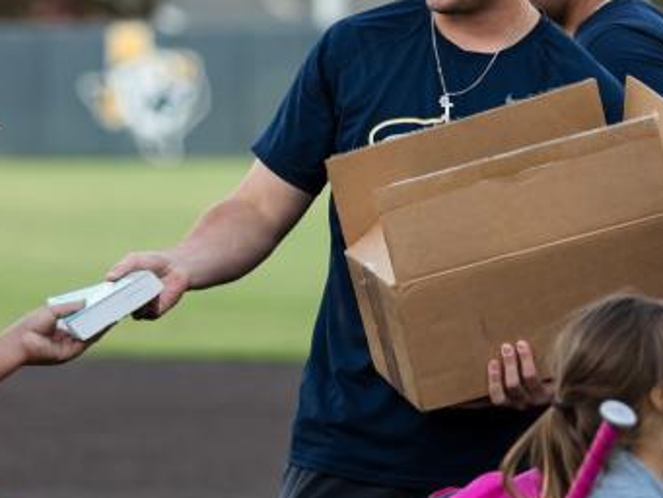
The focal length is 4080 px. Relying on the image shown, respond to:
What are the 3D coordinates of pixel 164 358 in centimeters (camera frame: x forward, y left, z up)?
(2361, 97, -63)

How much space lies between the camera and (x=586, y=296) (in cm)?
728

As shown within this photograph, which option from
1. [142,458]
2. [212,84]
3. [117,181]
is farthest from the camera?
[212,84]

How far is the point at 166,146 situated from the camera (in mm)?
62352

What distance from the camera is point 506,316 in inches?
286

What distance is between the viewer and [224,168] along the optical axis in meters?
57.0

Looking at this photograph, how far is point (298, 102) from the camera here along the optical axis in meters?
8.40

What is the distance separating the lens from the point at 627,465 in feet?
21.2

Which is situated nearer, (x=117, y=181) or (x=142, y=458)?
(x=142, y=458)

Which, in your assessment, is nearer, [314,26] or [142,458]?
[142,458]

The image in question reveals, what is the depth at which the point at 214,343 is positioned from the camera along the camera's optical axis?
24830mm

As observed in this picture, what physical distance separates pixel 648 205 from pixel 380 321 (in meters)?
0.58

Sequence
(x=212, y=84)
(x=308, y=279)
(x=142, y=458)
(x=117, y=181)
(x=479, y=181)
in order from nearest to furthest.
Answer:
1. (x=479, y=181)
2. (x=142, y=458)
3. (x=308, y=279)
4. (x=117, y=181)
5. (x=212, y=84)

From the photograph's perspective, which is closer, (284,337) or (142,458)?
(142,458)

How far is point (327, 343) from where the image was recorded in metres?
8.27

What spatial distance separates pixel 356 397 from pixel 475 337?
83 cm

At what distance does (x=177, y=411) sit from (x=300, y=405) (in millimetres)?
11902

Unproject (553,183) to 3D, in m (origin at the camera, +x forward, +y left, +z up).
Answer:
(7.20, -0.39, 0.11)

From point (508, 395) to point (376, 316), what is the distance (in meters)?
0.38

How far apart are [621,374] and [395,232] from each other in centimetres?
78

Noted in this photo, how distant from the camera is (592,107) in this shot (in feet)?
24.9

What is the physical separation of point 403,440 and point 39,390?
14.0 m

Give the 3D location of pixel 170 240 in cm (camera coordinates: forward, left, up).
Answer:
(3556, 140, 8)
